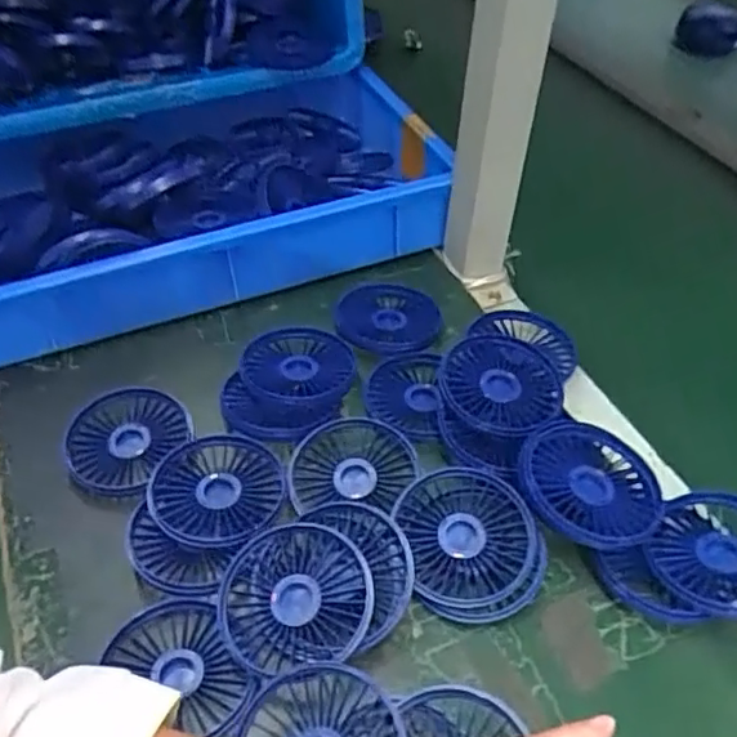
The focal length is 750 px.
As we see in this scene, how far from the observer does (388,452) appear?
0.526 meters

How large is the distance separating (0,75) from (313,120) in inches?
12.50

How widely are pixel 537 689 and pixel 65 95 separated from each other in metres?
0.694

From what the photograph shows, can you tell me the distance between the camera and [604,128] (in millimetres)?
906

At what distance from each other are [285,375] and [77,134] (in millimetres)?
374

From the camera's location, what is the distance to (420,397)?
0.558m

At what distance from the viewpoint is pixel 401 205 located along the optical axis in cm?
63.4

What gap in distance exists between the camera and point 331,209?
610 millimetres

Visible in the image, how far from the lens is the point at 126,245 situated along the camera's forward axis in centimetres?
57.8

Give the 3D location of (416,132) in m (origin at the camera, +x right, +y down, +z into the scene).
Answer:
(0.046, -0.227, 0.718)

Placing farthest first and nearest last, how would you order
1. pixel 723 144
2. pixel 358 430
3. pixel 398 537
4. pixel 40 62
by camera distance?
pixel 723 144 → pixel 40 62 → pixel 358 430 → pixel 398 537

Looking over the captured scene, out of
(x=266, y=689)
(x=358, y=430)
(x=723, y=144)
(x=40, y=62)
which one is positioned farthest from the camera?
(x=723, y=144)

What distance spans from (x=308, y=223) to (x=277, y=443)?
0.200 m

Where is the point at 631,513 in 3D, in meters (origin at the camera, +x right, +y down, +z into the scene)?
(0.161, 0.089, 0.458)

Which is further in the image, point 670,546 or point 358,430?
point 358,430

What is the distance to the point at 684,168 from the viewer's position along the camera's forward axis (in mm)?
844

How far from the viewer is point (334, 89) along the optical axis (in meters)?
0.789

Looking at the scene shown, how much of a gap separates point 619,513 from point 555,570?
53 millimetres

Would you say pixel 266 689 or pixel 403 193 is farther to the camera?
pixel 403 193

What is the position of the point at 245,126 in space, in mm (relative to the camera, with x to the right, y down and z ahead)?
(-130, -255, 788)

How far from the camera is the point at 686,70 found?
1.101 m

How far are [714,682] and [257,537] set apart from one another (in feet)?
0.901

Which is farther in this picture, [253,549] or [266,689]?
[253,549]
